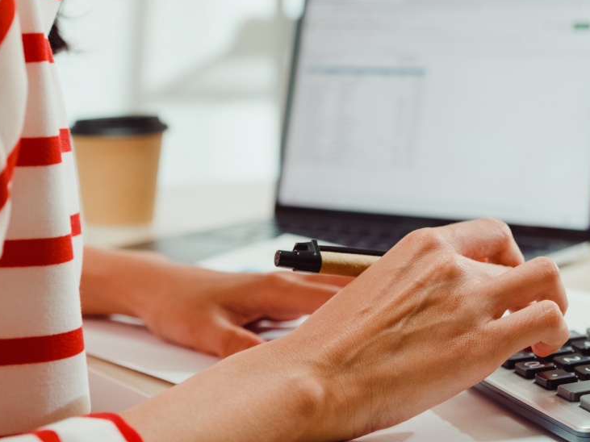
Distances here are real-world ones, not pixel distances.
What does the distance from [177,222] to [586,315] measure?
56cm

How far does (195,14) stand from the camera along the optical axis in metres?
2.07

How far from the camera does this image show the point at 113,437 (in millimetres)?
360

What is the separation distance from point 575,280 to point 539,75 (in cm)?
23

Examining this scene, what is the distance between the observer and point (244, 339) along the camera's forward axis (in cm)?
53

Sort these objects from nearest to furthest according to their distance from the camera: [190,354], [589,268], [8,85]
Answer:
[8,85]
[190,354]
[589,268]

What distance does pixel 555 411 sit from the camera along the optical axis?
0.39m

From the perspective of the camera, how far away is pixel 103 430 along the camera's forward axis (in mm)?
363

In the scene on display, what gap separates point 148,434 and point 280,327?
0.79 feet

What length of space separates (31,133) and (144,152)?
2.02 feet

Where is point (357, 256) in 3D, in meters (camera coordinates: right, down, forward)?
(0.04, 0.02, 0.49)

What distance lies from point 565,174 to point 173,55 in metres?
1.39

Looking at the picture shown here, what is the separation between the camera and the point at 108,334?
624 millimetres

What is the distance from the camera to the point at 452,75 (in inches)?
35.5

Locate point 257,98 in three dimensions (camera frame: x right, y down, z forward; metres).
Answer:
(-0.09, -0.32, 2.29)

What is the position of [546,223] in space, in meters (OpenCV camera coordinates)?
(0.25, 0.00, 0.83)

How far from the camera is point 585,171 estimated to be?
82 centimetres

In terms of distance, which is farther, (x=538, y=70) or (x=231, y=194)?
(x=231, y=194)

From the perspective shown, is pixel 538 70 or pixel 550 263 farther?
pixel 538 70

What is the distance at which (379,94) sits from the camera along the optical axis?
943mm

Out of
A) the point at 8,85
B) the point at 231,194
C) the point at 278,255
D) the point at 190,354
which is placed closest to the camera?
the point at 8,85

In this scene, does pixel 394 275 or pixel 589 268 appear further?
pixel 589 268

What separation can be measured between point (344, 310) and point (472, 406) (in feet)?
0.30
